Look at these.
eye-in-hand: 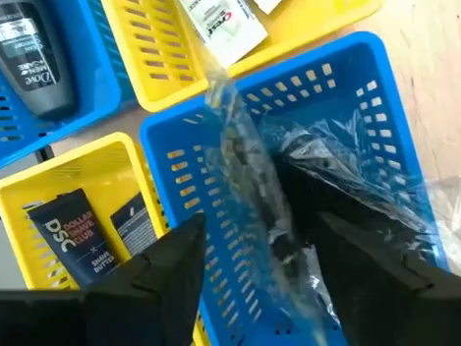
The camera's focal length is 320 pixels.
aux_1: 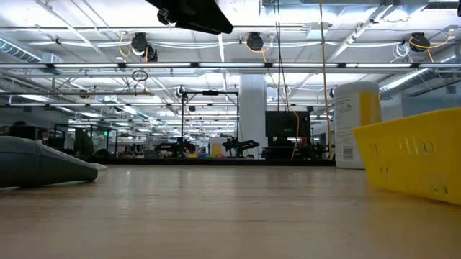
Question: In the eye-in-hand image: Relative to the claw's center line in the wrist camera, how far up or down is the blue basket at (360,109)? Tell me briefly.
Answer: It's 3.0cm up.

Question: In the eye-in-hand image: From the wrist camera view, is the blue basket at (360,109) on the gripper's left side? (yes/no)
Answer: No.

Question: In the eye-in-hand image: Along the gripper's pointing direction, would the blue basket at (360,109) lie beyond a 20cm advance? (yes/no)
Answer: No.

